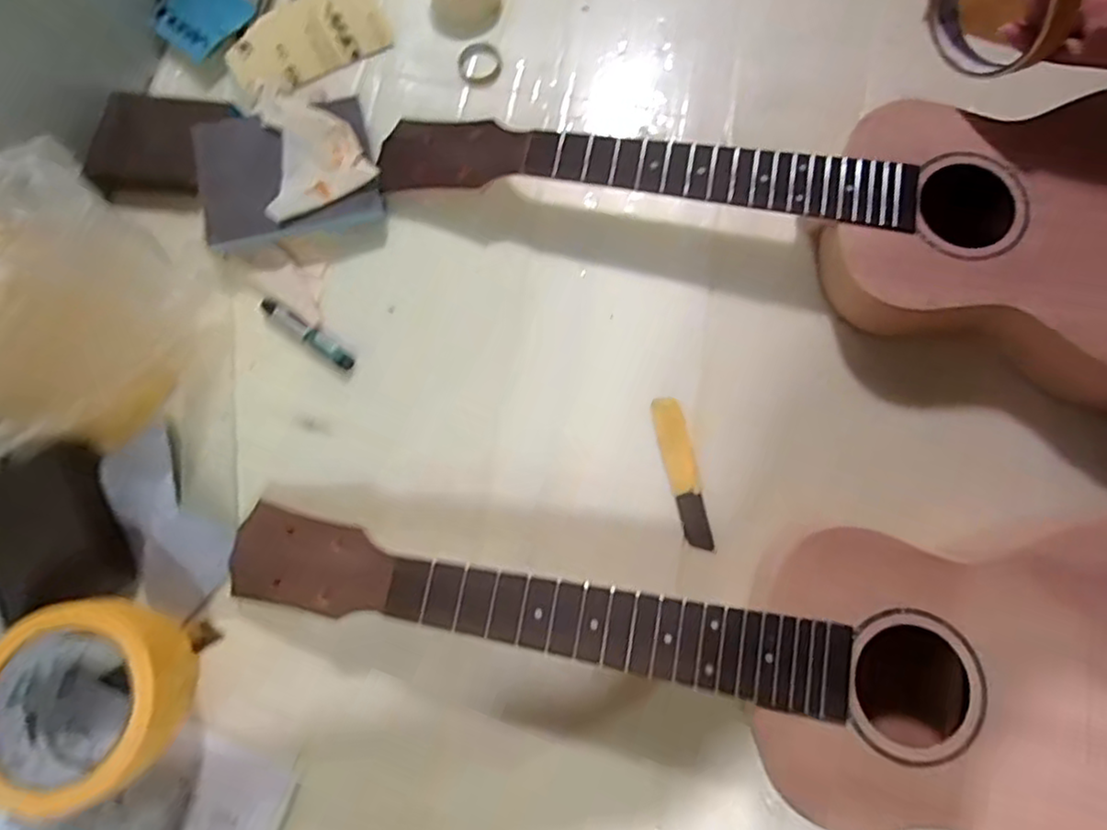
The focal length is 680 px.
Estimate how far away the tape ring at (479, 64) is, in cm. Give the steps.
Opposite edges: (456, 64), (502, 64)
Physical size across the line of sight ≈ 3.7 cm
Size in the image = 502 - 456 = 46 px
Depth = focal length · physical size / size in the image = 680 · 3.7 / 46 = 54.7 cm
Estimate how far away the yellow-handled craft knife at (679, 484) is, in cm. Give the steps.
Opposite edges: (663, 398), (702, 550)
Physical size across the line of sight ≈ 10.5 cm
Size in the image = √((702 - 663)² + (550 - 398)²) = 157 px
Depth = focal length · physical size / size in the image = 680 · 10.5 / 157 = 45.5 cm
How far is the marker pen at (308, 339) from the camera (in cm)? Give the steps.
Opposite edges: (259, 301), (354, 365)
Physical size across the line of sight ≈ 8.0 cm
Size in the image = √((354 - 259)² + (365 - 301)²) = 115 px
Depth = focal length · physical size / size in the image = 680 · 8.0 / 115 = 47.3 cm
